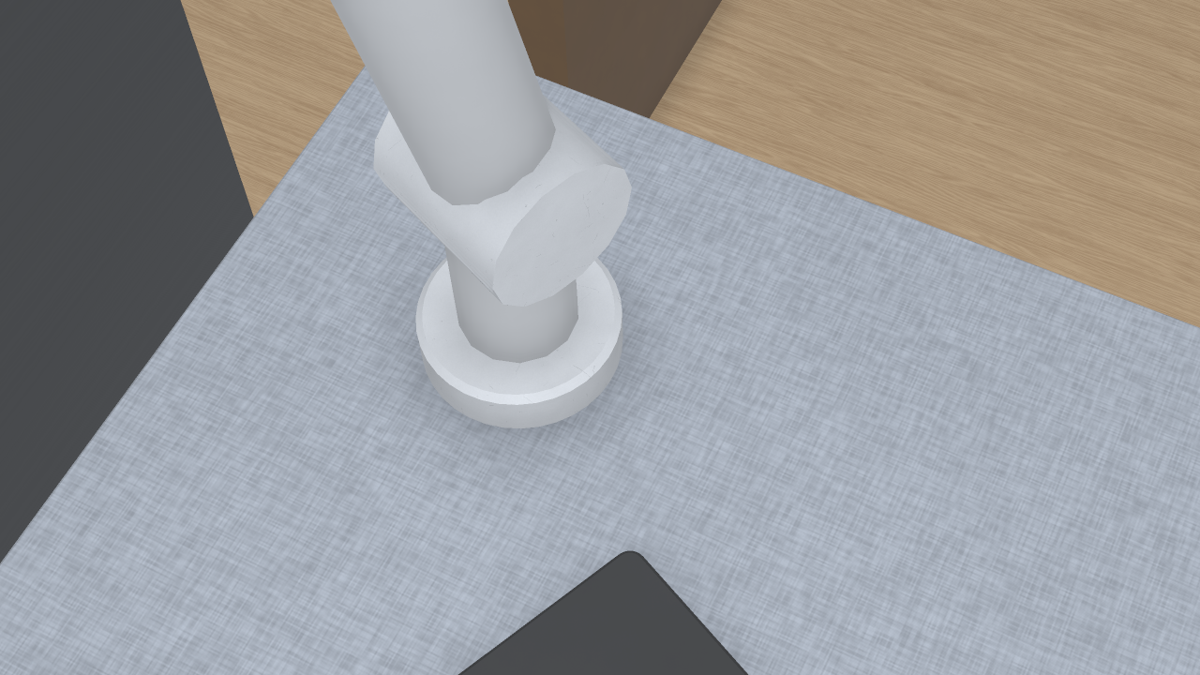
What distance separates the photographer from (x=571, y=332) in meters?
0.964

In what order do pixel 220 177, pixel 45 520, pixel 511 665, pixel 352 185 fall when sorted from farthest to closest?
1. pixel 220 177
2. pixel 352 185
3. pixel 45 520
4. pixel 511 665

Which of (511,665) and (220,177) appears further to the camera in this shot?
(220,177)

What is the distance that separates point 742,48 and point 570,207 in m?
1.509

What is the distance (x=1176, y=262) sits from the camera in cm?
210.5

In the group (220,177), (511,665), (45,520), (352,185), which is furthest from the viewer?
(220,177)

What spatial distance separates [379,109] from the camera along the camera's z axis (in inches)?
43.07

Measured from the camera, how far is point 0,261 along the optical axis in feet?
3.870

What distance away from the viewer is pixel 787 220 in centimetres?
104.2

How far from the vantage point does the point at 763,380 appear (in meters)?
0.986

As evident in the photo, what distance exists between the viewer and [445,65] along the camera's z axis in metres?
0.718

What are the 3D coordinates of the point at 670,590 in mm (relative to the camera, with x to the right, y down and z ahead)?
(37, 131, 909)

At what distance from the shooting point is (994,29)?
230.1 cm

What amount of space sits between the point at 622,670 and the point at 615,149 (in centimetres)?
33.9

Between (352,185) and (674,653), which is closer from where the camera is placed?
(674,653)

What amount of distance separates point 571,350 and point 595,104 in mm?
202

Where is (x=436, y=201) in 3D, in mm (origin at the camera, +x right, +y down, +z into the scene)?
(-78, -65, 838)

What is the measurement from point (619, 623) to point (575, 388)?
0.132 m

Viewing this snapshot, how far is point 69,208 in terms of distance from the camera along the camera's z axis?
1.231 metres

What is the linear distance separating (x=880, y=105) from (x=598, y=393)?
1.354m

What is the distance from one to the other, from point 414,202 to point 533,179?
0.074 meters

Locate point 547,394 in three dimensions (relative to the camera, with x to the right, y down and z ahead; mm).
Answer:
(-29, 31, 947)

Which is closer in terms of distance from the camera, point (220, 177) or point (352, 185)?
point (352, 185)
